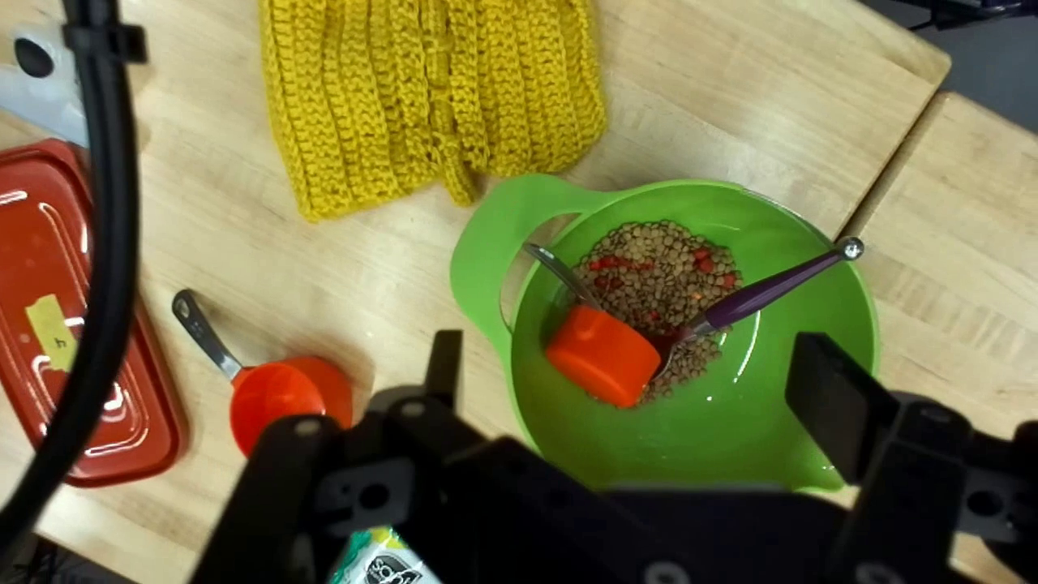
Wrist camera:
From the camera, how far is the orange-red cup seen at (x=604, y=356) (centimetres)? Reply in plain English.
The orange-red cup seen at (x=604, y=356) lies at roughly 32.4 centimetres from the camera.
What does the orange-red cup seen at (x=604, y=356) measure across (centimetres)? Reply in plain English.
Side to side, the width of the orange-red cup seen at (x=604, y=356) is about 5.9 centimetres.
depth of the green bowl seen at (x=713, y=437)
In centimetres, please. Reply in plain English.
The green bowl seen at (x=713, y=437) is at a depth of 37.4 centimetres.
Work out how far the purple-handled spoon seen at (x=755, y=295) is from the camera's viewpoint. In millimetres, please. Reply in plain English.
The range from the camera to the purple-handled spoon seen at (x=755, y=295) is 311 millimetres.
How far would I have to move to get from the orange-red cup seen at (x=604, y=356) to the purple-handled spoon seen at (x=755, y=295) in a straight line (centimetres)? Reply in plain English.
The distance separating the orange-red cup seen at (x=604, y=356) and the purple-handled spoon seen at (x=755, y=295) is roughly 8.5 centimetres.
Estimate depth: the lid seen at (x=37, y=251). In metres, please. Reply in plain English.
The lid seen at (x=37, y=251) sits 0.400 metres from the camera.
